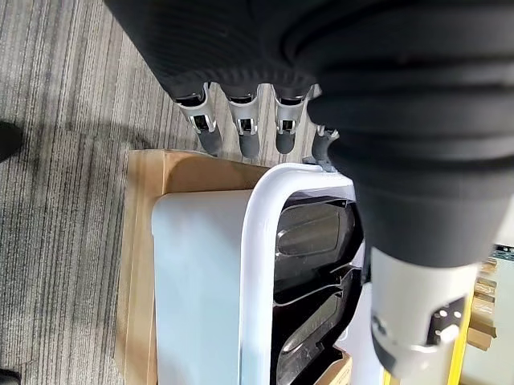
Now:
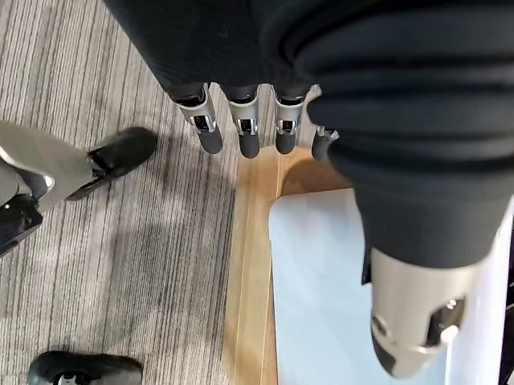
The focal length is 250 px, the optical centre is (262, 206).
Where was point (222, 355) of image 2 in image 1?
[115, 353]
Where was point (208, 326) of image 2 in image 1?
[97, 327]
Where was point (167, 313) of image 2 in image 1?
[46, 319]
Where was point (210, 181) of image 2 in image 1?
[92, 179]
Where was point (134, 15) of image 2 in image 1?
on the gripper
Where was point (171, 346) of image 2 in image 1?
[53, 351]
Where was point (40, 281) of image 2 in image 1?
out of view
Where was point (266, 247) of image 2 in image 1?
[151, 249]
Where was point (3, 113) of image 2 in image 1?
out of view
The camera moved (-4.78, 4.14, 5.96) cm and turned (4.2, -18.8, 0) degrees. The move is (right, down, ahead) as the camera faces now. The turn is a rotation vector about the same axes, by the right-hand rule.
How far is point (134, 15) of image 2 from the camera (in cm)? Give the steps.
Match in image 1: it moves with the camera, so can't triangulate
Estimated depth ≈ 6.3 cm
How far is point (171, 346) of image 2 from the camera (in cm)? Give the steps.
Match in image 1: (53, 351)
Lens distortion: small
With the camera's turn undone = (53, 351) rotated by (-4.2, 18.8, 0) degrees = (160, 347)
Disparity in x = 160 − 171 = -11 px
Pixels from centre = 160 − 262 = -102 px
Depth = (focal length × move right − pixels from centre × move ahead) ÷ disparity = (250 × (-4.78) − (-102) × 5.96) ÷ (-11) = (-1195 − (-607.92)) ÷ (-11) = -587.08 ÷ (-11) = 53.4 cm
